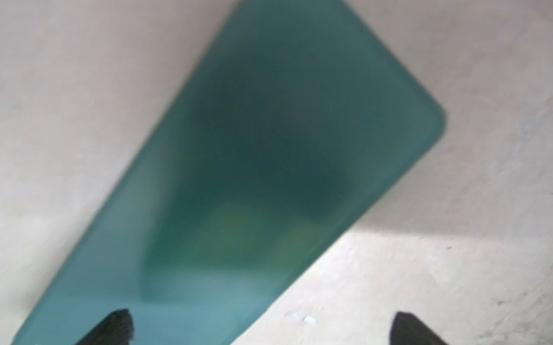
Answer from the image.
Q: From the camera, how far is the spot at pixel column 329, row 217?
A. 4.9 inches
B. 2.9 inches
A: A.
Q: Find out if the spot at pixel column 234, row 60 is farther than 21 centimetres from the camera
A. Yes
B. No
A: B.
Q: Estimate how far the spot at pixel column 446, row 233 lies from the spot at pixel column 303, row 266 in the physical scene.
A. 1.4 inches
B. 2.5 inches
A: B.
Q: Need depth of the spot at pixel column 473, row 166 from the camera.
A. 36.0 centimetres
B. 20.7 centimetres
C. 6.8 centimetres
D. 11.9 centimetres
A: D.
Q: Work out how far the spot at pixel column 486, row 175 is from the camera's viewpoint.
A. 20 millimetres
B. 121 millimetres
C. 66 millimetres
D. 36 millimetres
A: B.
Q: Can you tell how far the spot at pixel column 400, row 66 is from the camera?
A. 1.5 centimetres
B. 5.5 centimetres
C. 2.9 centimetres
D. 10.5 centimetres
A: D.
